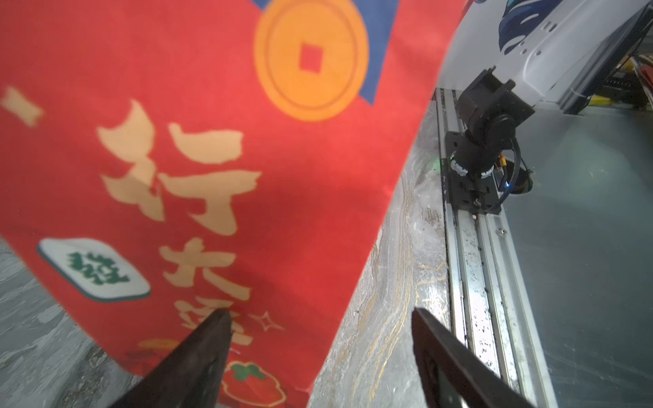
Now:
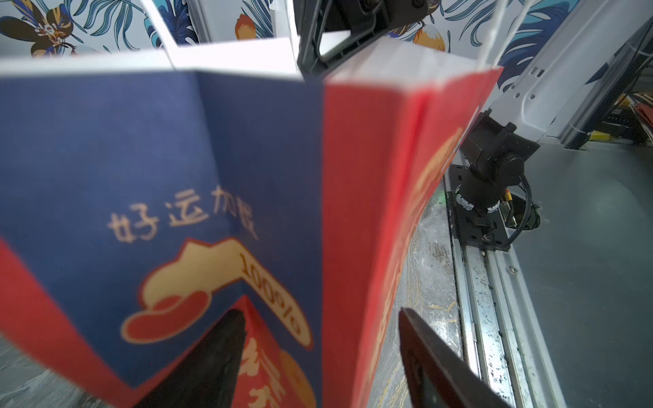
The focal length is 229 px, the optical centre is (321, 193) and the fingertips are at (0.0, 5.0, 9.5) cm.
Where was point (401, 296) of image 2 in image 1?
[393, 257]
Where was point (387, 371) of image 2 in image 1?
[377, 325]
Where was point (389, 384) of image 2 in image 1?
[379, 336]
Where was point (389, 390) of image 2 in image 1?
[379, 340]
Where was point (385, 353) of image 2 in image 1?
[375, 309]
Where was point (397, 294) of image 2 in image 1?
[388, 256]
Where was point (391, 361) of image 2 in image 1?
[382, 315]
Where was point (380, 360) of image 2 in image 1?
[370, 315]
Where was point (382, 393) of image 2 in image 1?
[372, 343]
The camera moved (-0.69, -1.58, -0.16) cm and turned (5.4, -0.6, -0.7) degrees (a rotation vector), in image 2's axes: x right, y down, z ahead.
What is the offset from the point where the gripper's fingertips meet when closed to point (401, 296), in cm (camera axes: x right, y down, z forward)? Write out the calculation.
Match in image 1: (393, 257)
Lens distortion: small, but non-square pixels can throw off triangulation
Depth ~ 31.6 cm
Right of the camera ~ 11.0 cm
Down from the camera ~ 13.4 cm
From the fingertips = (right, down, depth) - fingertips = (11.0, 13.4, 31.6) - (0.0, 5.0, 9.5) = (11.0, 8.4, 22.1) cm
Would closing now pinch that exact spot? no
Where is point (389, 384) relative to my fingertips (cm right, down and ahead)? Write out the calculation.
Match in image 1: (379, 336)
Lens distortion: small, but non-square pixels can throw off triangulation
Depth ~ 24.9 cm
Right of the camera ~ 7.4 cm
Down from the camera ~ 19.6 cm
From the fingertips = (right, down, depth) - fingertips = (7.4, 19.6, 24.9) - (0.0, 5.0, 9.5) = (7.4, 14.6, 15.4) cm
Would closing now pinch that exact spot? no
